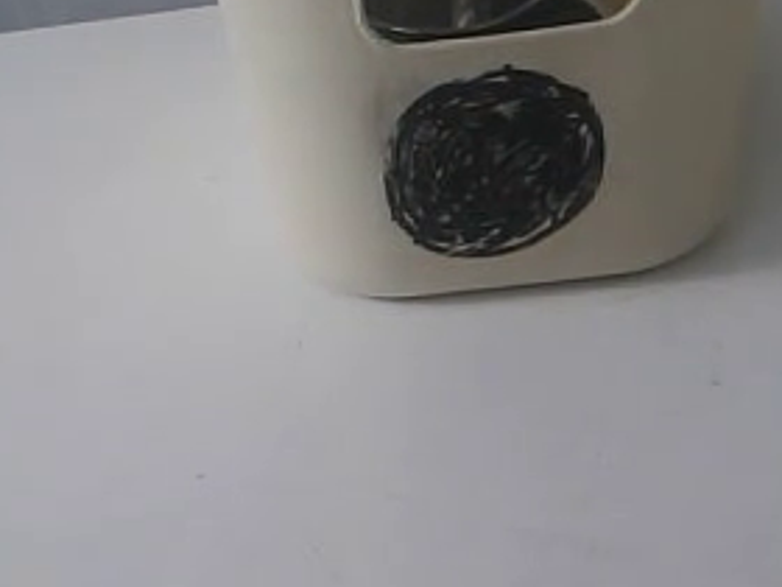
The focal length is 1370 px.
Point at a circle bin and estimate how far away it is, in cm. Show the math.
Location: (526, 152)
Endpoints: (233, 50), (752, 50)
Span in pixels = 752 - 233 = 519 px
Physical span ≈ 15.5 cm
Depth = focal length * physical span / span in pixels = 1370 * 15.5 / 519 = 40.9 cm
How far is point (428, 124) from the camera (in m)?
0.400
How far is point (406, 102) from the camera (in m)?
0.395
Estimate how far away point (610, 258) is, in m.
0.441
